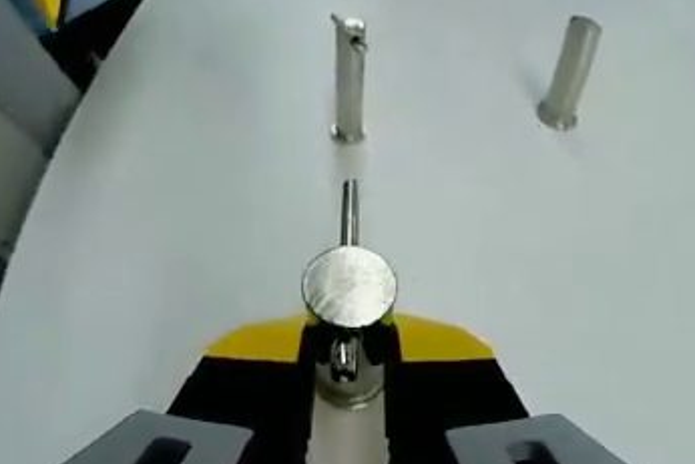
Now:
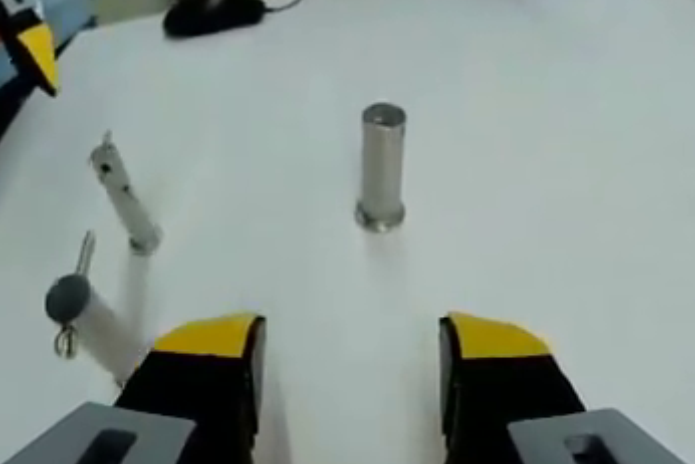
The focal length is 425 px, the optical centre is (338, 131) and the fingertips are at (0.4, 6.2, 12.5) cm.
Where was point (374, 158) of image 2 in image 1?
[570, 58]
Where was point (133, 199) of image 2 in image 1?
[358, 81]
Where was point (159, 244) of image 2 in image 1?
[362, 135]
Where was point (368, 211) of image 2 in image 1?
[551, 109]
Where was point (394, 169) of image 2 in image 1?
[583, 71]
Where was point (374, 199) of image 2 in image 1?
[559, 98]
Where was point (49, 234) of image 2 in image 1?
[188, 150]
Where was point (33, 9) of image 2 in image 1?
out of view
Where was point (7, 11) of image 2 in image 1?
out of view
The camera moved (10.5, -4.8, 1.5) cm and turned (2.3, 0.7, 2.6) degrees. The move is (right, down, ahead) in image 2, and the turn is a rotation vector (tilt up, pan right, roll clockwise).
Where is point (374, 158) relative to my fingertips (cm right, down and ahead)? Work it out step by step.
In image 1: (570, 58)
Lens distortion: too large to triangulate
Estimated depth ≈ 19.0 cm
Right of the camera = (x - centre x) × depth / focal length = (374 - 338) × 19.0 / 425 = 1.6 cm
Down from the camera = (y - centre y) × depth / focal length = (158 - 131) × 19.0 / 425 = 1.2 cm
From the fingertips = (right, down, depth) - fingertips = (1.6, 1.2, 19.0) - (0.4, 6.2, 12.5) = (1.2, -5.0, 6.5) cm
Would closing now pinch that exact spot? no
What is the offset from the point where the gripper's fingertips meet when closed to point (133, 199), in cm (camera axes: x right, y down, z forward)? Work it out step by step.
In image 1: (358, 81)
Lens distortion: too large to triangulate
Estimated depth ≈ 18.7 cm
Right of the camera ≈ -9.9 cm
Down from the camera ≈ 3.3 cm
From the fingertips = (right, down, depth) - fingertips = (-9.9, 3.3, 18.7) - (0.4, 6.2, 12.5) = (-10.3, -2.9, 6.2) cm
Would closing now pinch that exact spot? no
